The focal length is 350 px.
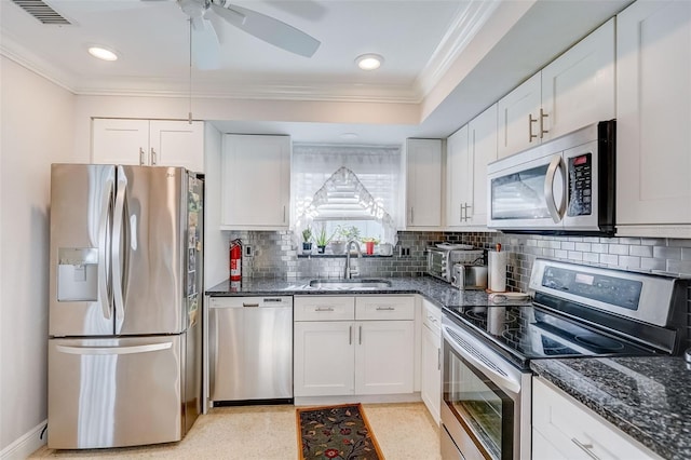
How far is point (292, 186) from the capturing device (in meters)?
3.33

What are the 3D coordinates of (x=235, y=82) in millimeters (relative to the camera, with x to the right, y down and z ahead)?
(-804, -1082, 2539)

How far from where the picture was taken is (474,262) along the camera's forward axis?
2.79 metres

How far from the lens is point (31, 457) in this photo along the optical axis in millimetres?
2137

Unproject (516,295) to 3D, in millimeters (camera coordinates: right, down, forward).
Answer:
(1104, 422, 2232)

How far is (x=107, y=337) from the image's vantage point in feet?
7.14

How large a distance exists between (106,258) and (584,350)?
8.29ft

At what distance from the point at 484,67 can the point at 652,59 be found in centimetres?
76

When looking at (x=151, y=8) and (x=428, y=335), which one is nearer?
(x=151, y=8)

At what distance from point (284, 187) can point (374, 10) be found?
64.1 inches

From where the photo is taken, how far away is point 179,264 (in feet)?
7.30

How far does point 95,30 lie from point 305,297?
210cm

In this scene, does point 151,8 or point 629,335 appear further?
point 151,8

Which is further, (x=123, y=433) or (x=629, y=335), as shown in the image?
(x=123, y=433)

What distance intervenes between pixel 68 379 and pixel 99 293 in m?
0.59

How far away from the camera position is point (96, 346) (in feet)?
7.12

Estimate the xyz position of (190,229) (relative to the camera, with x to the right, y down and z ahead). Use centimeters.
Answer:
(-105, 0, 235)

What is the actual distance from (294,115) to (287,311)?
1519mm

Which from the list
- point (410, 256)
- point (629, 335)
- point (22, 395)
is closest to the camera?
point (629, 335)

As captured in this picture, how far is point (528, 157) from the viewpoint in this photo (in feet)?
5.50

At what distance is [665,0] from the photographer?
1.09m

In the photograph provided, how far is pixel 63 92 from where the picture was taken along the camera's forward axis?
8.03 ft

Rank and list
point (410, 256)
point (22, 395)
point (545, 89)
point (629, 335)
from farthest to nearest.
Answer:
point (410, 256)
point (22, 395)
point (545, 89)
point (629, 335)
